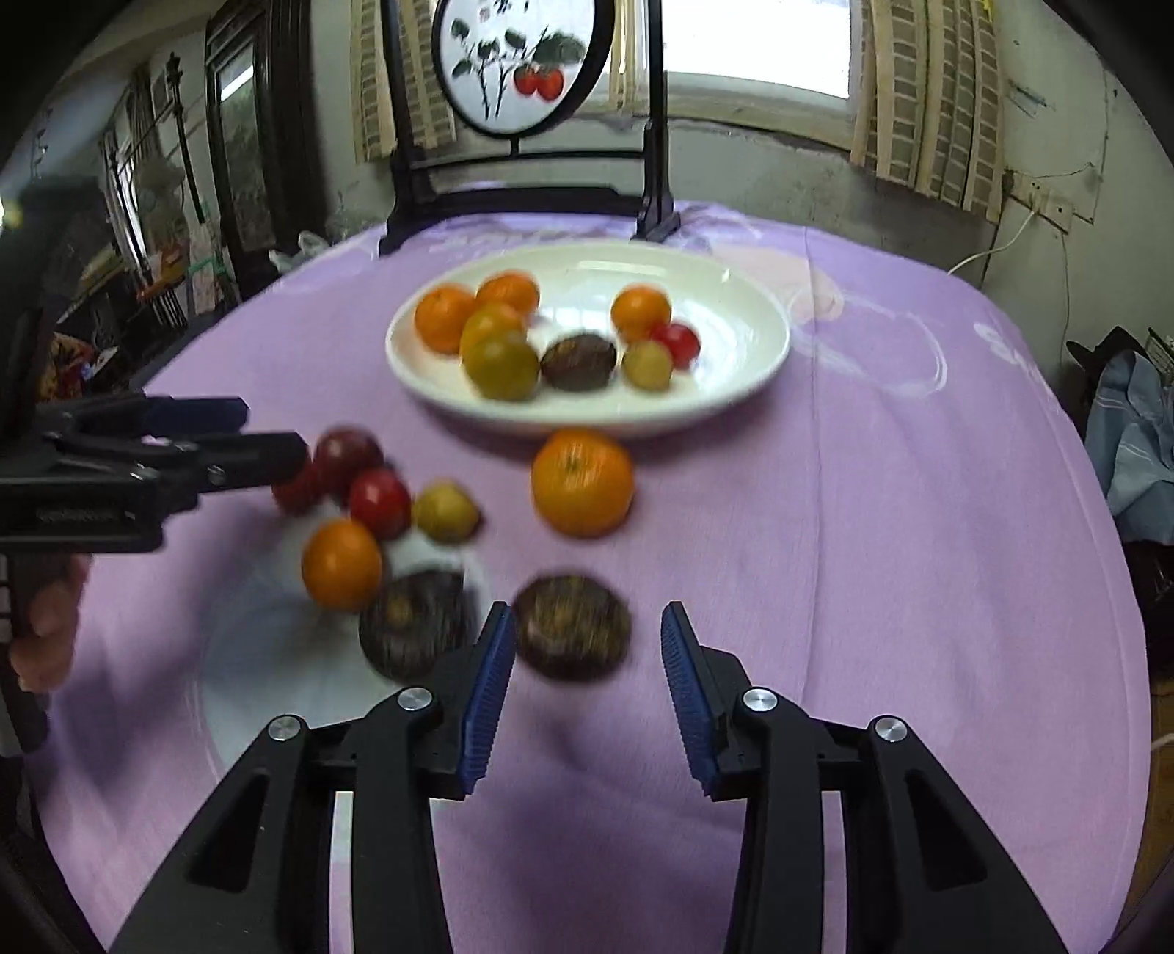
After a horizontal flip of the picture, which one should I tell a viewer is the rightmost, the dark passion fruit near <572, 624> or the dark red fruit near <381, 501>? The dark red fruit.
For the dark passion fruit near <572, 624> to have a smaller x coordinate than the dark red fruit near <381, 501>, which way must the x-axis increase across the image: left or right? Left.
